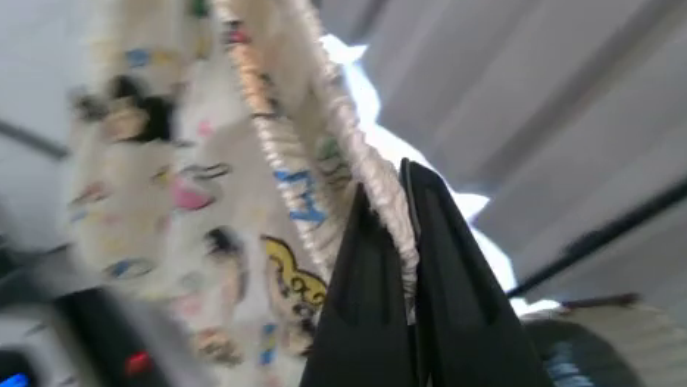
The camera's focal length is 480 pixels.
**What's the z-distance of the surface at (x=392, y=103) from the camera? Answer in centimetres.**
137.7 centimetres

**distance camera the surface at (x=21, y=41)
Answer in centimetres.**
113.5 centimetres

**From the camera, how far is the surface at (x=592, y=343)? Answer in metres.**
0.923 metres

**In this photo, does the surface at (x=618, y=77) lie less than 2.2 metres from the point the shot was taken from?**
yes

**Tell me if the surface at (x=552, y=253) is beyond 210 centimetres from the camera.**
no

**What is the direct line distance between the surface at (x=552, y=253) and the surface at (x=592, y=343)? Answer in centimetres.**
31.1 centimetres

